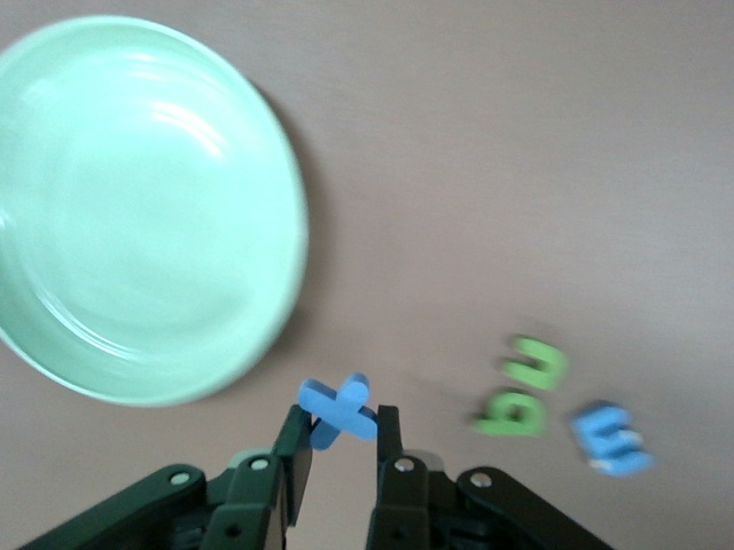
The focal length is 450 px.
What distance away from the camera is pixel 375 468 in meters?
0.260

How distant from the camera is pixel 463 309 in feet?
0.787

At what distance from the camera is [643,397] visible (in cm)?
23.5

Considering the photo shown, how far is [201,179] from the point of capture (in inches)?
9.54

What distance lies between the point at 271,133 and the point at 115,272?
0.129m

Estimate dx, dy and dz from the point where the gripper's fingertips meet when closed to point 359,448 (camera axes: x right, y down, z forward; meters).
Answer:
(0.004, 0.036, 0.095)

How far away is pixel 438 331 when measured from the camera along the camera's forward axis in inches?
9.58

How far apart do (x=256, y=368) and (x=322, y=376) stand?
4.0 centimetres

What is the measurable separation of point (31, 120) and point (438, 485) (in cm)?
28.3

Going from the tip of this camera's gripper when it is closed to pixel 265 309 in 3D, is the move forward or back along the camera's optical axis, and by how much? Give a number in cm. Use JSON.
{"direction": "forward", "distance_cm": 7.0}

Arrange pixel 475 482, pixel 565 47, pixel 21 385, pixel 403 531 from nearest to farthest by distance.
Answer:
pixel 403 531, pixel 475 482, pixel 565 47, pixel 21 385

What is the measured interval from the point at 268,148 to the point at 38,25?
155mm

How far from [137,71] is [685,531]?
38.9 cm

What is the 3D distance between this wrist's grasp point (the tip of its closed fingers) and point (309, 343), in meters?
0.096

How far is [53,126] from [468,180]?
0.232 m

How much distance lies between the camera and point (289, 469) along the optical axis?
125 millimetres

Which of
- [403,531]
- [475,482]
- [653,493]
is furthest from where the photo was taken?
[653,493]

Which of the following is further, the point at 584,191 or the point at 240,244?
the point at 240,244

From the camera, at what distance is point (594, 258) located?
0.747ft

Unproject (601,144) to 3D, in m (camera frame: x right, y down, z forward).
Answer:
(0.115, -0.067, 0.219)

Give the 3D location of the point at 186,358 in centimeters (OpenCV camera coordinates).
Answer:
(-10.6, 4.5, 25.4)

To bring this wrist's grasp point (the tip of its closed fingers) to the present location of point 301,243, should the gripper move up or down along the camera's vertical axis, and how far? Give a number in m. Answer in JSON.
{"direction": "up", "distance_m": 0.080}

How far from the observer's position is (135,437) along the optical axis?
27.8 cm

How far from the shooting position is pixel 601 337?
9.18 inches

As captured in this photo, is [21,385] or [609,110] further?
[21,385]

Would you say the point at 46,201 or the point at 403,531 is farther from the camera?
the point at 46,201

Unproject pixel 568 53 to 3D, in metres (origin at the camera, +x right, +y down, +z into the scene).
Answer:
(0.096, -0.111, 0.215)
